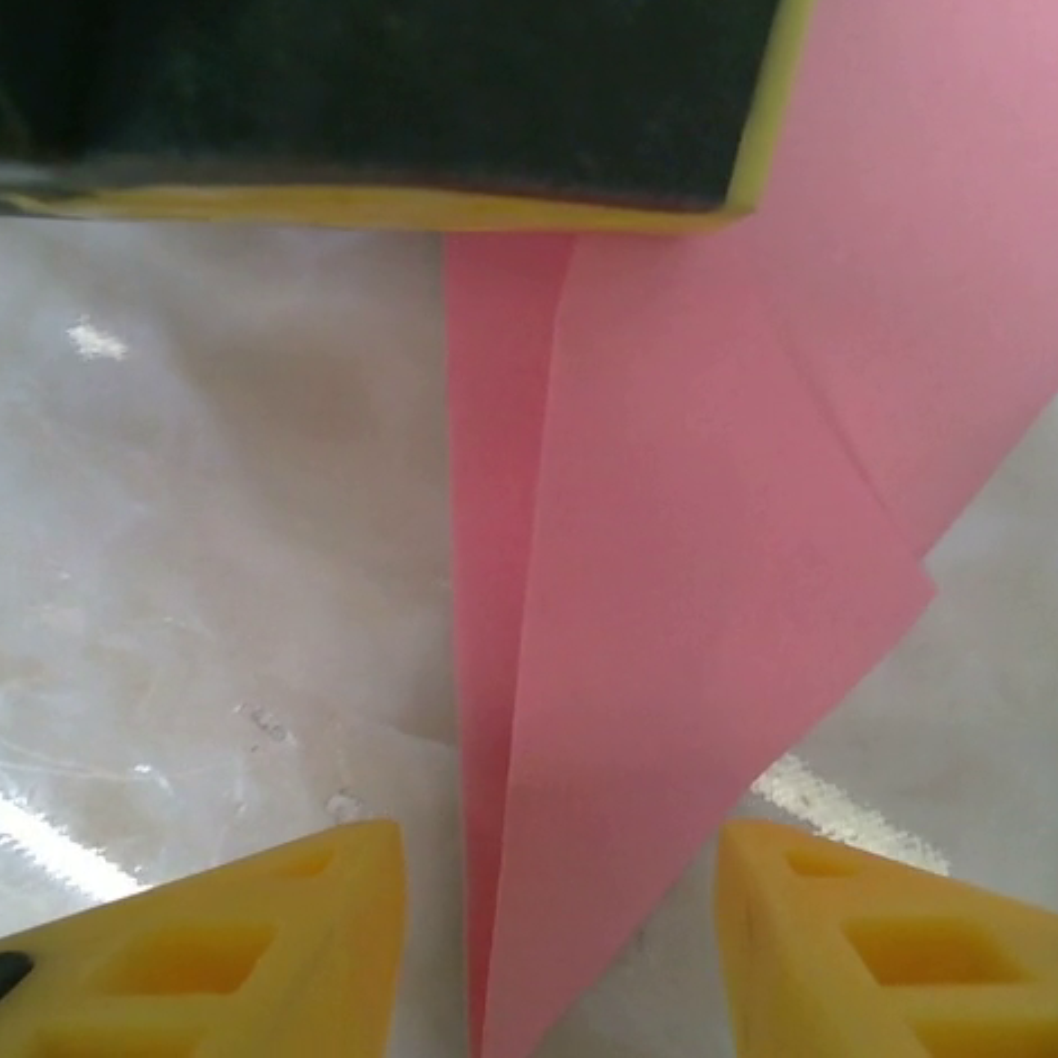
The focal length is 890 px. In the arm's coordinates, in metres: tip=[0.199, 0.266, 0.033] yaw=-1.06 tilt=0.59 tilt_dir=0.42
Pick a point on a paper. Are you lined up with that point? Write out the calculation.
Paper: pixel (1002, 149)
Going straight down, the gripper lands at: (551, 818)
Offset right in the picture ≈ 0.068 m
Offset up in the picture ≈ 0.096 m
Picture right, in the arm's axes = (cos(yaw), sin(yaw)) = (cos(-1.06), sin(-1.06)) = (0.489, -0.872)
Picture up, in the arm's axes = (-sin(yaw), cos(yaw)) = (0.872, 0.489)
Move = offset right × picture right + offset up × picture up = 0.068 × (0.489, -0.872) + 0.096 × (0.872, 0.489) = (0.117, -0.012) m
Goal = tip + move = (0.199, 0.266) + (0.117, -0.012) = (0.316, 0.254) m
Distance to move = √(0.117² + (-0.012)²) = 0.118 m
Lined up (within 0.02 m)? 0.118 ≥ 0.02, so no
